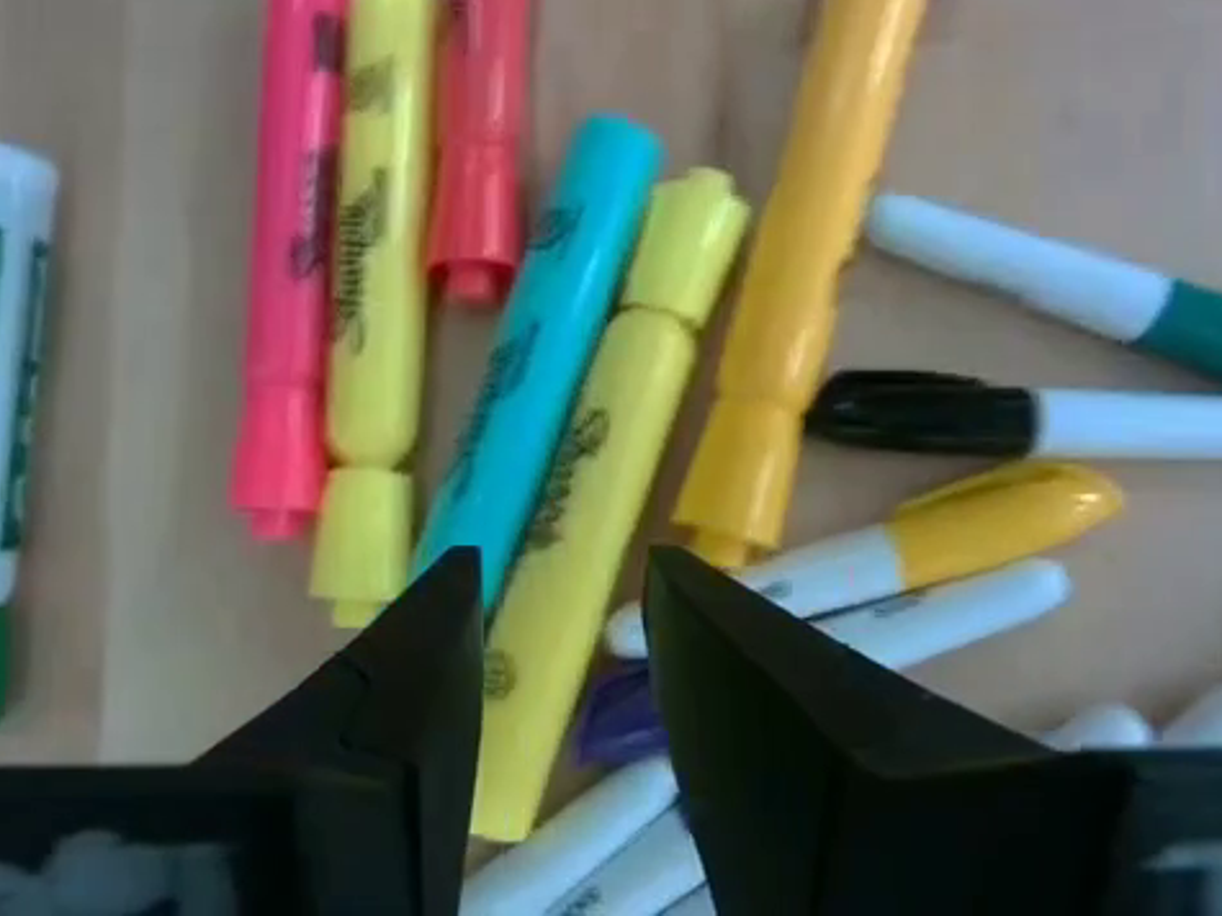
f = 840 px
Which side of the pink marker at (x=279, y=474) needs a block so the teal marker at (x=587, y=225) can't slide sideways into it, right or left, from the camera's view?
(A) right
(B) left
(A) right
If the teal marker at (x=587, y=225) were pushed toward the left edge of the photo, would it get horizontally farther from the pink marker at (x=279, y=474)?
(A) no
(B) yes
(A) no
